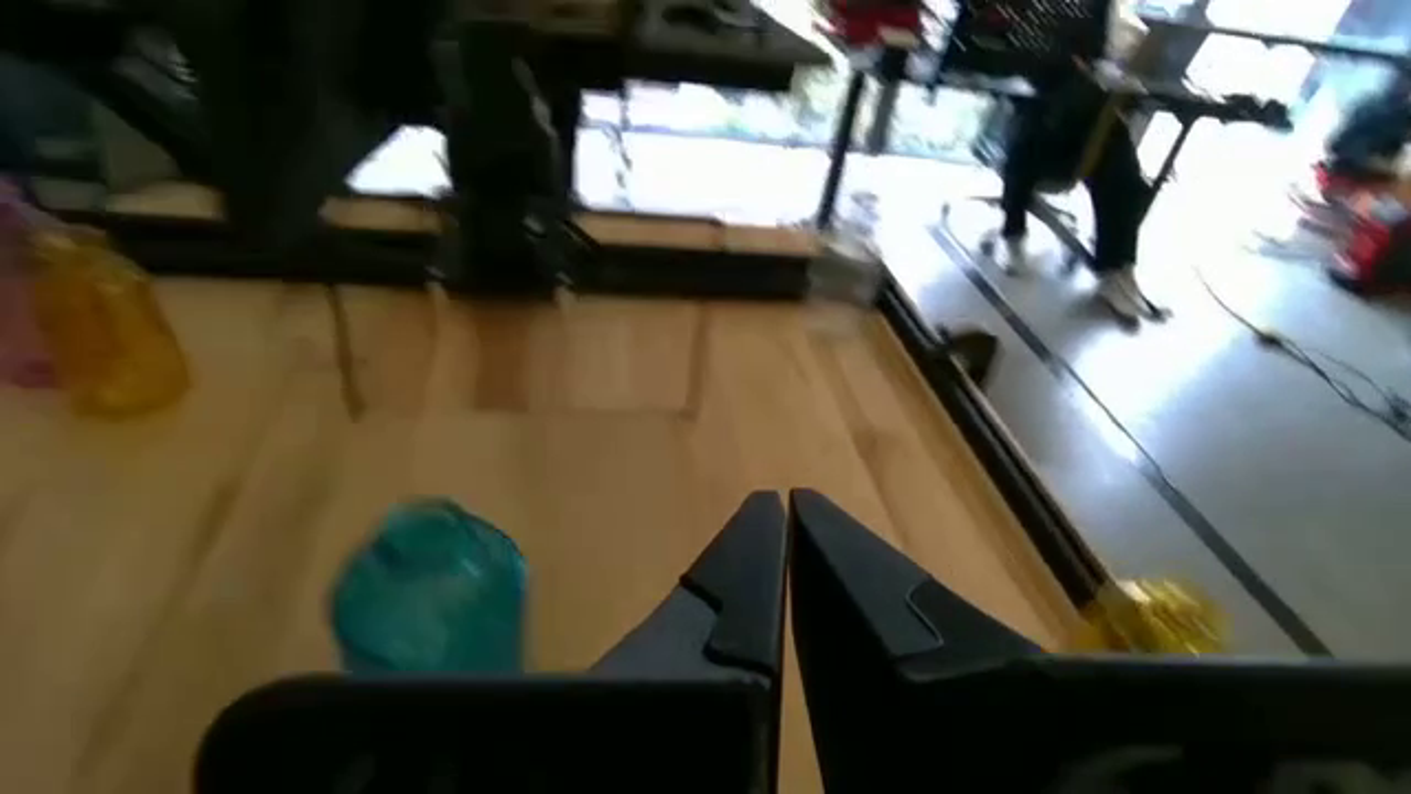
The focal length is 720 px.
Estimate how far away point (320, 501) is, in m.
0.42
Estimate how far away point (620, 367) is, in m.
0.58
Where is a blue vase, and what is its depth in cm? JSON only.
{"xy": [428, 594], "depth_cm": 21.7}
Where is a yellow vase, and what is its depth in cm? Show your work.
Position in the image: (120, 362)
Endpoints: (65, 227), (139, 411)
Span in the image = √((139 − 65)² + (411 − 227)²) = 198 px
Real span ≈ 11.7 cm
Depth = focal length × real span ÷ span in the image = 720 × 11.7 ÷ 198 = 42.5 cm
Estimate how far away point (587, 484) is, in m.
0.41
